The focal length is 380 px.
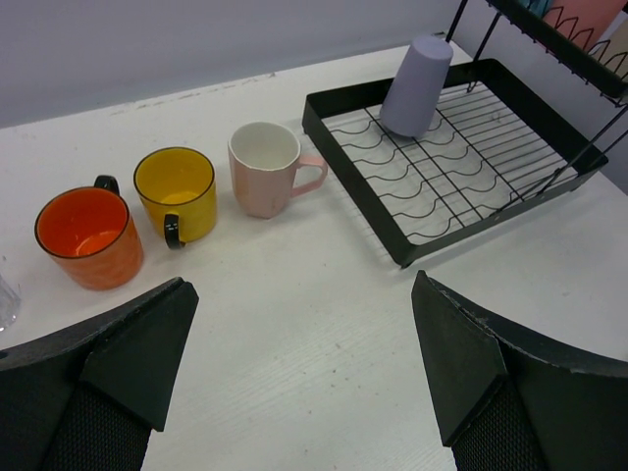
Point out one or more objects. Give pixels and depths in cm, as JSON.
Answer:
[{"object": "rack", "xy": [348, 177], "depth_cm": 52.5}]

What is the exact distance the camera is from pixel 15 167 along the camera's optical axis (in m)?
0.505

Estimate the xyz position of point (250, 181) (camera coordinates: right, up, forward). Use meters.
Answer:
(-0.081, 0.066, 0.444)

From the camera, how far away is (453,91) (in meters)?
0.730

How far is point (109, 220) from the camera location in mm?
438

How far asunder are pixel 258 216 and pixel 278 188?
6.7 centimetres

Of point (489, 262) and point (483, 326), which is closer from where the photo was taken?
point (483, 326)

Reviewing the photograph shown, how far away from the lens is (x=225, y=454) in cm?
36.6

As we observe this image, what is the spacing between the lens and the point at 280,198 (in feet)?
1.597

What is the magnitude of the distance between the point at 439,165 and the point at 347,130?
15.6 centimetres

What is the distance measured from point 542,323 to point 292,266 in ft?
1.093

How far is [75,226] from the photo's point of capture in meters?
0.421

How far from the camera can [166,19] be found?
0.568 metres

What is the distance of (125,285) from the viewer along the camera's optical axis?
0.441 m

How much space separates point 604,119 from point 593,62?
40.3 centimetres

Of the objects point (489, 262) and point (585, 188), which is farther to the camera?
point (585, 188)

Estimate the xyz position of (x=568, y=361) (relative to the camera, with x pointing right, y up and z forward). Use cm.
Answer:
(4.4, -2.2, 6.7)

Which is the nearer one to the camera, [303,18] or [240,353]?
[240,353]
